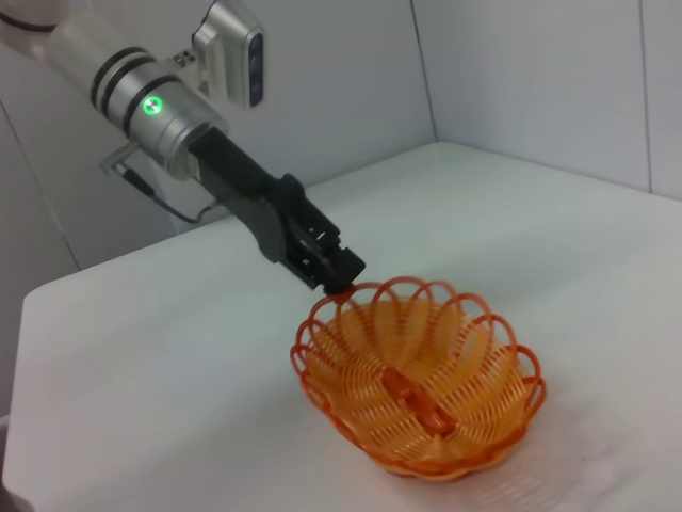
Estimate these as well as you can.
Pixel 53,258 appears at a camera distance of 112.0 centimetres.
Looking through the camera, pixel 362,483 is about 37.9 centimetres away.
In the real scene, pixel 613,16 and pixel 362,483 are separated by 48.6 centimetres, point to point.
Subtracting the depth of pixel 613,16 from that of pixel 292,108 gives 32.1 centimetres.
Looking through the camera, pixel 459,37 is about 86.7 centimetres away.
